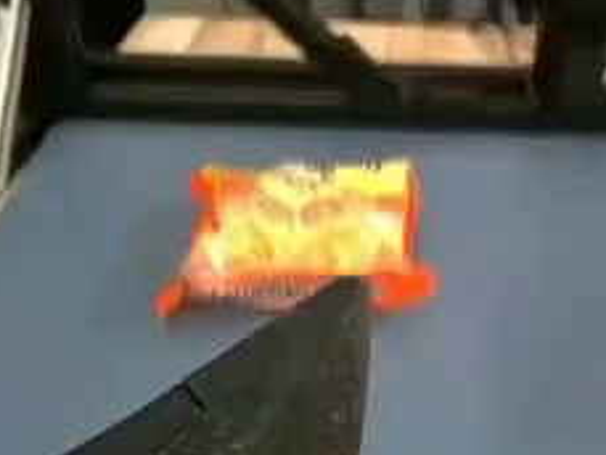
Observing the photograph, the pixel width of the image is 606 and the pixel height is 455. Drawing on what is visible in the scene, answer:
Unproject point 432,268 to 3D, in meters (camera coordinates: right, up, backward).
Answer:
(0.073, -0.023, -0.477)

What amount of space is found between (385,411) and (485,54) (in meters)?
0.352

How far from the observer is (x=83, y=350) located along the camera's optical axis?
0.447 meters

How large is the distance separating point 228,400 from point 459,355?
359 millimetres

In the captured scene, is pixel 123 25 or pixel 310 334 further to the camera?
pixel 123 25

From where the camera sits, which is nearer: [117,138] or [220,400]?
[220,400]

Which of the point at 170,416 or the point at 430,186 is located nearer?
the point at 170,416

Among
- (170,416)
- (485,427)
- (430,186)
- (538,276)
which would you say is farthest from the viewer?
(430,186)

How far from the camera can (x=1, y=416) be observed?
1.366ft

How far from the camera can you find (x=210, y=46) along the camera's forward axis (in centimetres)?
69.7

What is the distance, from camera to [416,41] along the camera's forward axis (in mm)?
694

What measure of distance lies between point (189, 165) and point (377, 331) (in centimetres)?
20.1

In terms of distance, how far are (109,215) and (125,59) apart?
0.168 meters

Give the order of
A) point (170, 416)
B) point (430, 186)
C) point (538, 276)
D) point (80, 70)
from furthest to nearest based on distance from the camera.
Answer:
point (80, 70) > point (430, 186) > point (538, 276) > point (170, 416)

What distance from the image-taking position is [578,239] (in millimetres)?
490

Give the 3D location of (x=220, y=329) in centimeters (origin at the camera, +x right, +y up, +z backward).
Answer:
(-3.8, -5.0, -45.1)

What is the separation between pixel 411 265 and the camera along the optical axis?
440mm

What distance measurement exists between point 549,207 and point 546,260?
54 mm

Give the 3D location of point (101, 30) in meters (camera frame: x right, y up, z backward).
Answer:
(-0.140, 0.143, -0.655)

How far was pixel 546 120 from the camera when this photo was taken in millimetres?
582

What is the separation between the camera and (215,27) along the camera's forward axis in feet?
2.408

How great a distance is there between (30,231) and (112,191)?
0.054m

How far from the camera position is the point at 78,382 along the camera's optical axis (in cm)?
43.0
